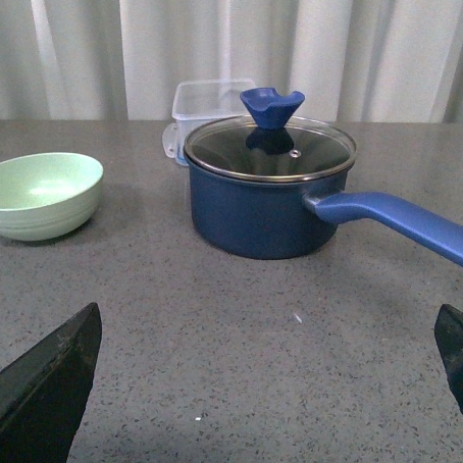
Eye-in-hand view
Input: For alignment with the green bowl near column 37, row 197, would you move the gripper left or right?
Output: left
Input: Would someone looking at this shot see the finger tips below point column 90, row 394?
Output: no
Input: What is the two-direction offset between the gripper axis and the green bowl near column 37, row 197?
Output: left by 23.1 centimetres, then down by 14.0 centimetres
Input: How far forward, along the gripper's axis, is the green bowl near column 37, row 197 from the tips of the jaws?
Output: 34.7 centimetres
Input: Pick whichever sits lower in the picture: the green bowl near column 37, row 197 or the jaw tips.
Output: the jaw tips
